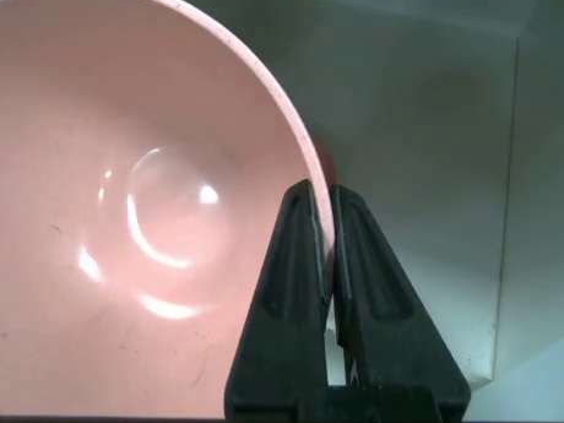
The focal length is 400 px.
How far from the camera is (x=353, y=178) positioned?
403 millimetres

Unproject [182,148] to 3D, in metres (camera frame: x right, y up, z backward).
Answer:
(-0.047, 0.030, -0.192)

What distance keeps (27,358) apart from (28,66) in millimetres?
122

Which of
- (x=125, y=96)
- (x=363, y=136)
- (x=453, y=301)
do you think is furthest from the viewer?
(x=363, y=136)

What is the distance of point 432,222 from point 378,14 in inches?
15.12

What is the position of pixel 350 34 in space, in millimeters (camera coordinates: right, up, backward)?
(100, 258, -578)

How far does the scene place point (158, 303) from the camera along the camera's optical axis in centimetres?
20.1

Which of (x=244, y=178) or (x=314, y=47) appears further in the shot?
(x=314, y=47)

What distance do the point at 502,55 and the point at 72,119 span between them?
1.832ft

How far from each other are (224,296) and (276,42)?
0.47 meters

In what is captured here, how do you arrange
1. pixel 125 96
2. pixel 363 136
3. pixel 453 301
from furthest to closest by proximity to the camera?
1. pixel 363 136
2. pixel 453 301
3. pixel 125 96

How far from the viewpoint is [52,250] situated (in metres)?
0.19

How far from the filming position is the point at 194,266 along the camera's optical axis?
202mm

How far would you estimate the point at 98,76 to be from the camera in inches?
6.45

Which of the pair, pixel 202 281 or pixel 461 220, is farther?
pixel 461 220

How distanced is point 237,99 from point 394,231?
0.25 m

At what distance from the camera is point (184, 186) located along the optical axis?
0.651ft

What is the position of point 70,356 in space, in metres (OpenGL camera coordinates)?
(-0.095, -0.065, -0.182)

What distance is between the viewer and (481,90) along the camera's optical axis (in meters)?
0.49

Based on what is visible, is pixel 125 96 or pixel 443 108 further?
pixel 443 108

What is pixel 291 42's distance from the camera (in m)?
0.57

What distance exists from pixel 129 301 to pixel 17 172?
7.7 cm

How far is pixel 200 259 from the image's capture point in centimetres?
20.2
